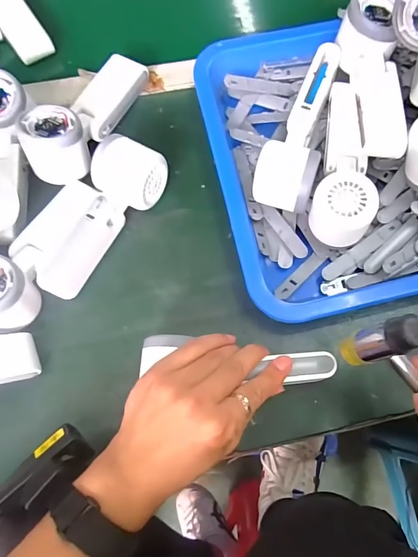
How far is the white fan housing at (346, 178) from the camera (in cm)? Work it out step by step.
Endpoints: (350, 84), (320, 241)
True size ~ 15.6 cm
Size in the image = sqrt((350 - 320)**2 + (241 - 84)**2) = 160 px
Focal length ~ 380 px
Depth = focal length * true size / size in the image = 380 * 15.6 / 160 = 37.0 cm
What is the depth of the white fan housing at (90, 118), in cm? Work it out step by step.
Endpoints: (121, 55), (39, 179)
True size ~ 15.1 cm
Size in the image = sqrt((121 - 39)**2 + (179 - 55)**2) = 149 px
Depth = focal length * true size / size in the image = 380 * 15.1 / 149 = 38.5 cm
